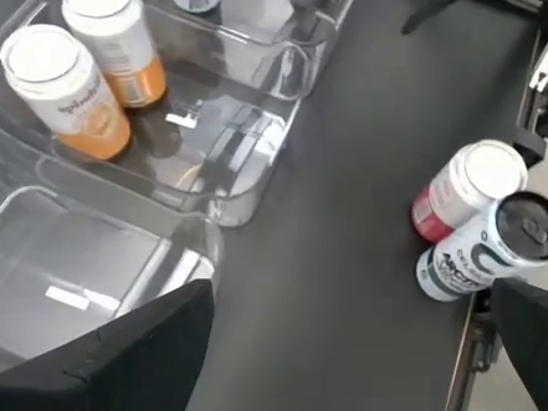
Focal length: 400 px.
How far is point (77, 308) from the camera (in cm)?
37.5
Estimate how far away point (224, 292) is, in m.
0.399
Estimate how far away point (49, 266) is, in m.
0.383
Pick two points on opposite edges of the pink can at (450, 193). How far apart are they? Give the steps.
Actual size ≈ 12.2 cm
Edge pixels: (412, 217), (517, 152)
Size in the image = √((517 − 412)² + (217 − 152)²) = 123 px
